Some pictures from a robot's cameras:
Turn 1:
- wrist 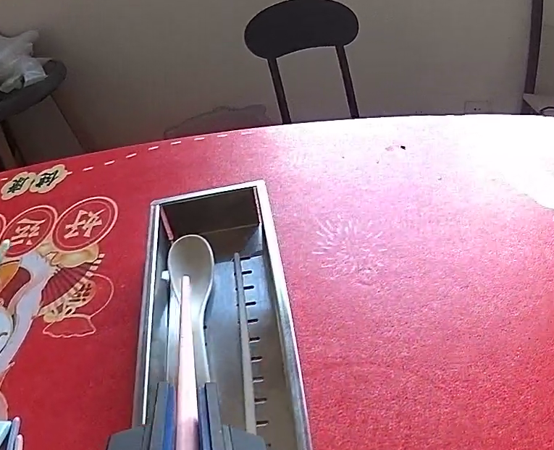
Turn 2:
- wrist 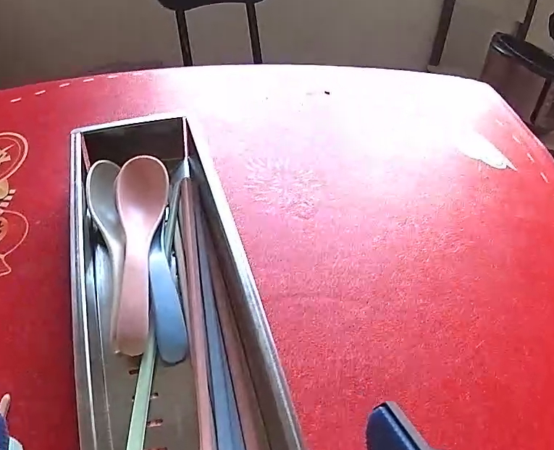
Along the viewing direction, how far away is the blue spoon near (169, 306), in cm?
24.2 centimetres or so.
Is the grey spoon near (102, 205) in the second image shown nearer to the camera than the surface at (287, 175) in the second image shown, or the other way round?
The grey spoon near (102, 205) in the second image shown, I think.
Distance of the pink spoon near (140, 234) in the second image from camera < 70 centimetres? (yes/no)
Yes
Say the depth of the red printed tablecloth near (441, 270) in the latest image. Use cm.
It's roughly 31.5 centimetres from the lens.
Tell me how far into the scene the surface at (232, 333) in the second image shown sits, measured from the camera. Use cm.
25.2 centimetres from the camera.
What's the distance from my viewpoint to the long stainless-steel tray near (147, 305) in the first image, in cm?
About 28.2 centimetres from the camera.
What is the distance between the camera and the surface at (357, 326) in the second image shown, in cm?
Close to 27.2 centimetres.
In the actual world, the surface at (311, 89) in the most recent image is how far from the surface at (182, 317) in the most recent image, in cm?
About 31.8 centimetres, straight-line.
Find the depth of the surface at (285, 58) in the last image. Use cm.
Roughly 126.2 centimetres.
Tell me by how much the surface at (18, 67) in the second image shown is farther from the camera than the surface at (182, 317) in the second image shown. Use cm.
Roughly 80.6 centimetres.
